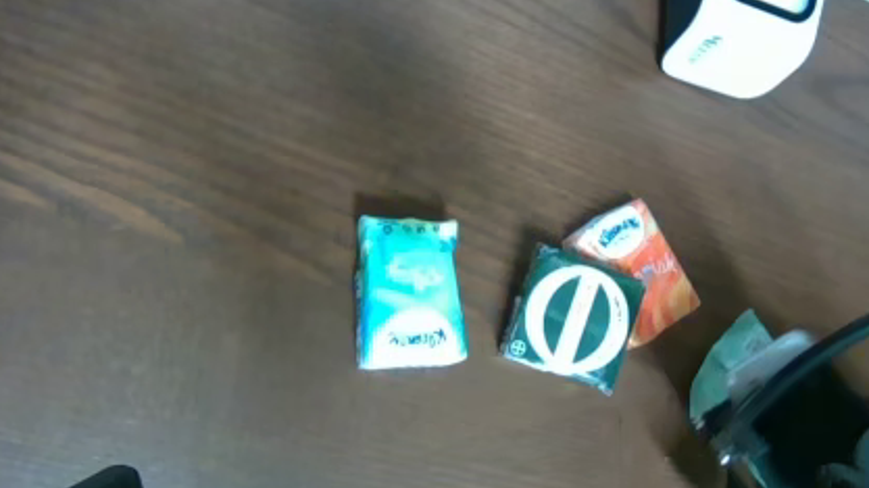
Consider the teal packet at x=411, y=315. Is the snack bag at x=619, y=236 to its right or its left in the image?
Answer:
right
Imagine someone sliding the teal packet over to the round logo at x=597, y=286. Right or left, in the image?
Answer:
right
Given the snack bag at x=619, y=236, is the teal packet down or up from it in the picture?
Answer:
down
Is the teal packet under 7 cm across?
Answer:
yes
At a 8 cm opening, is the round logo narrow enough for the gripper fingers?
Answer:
yes
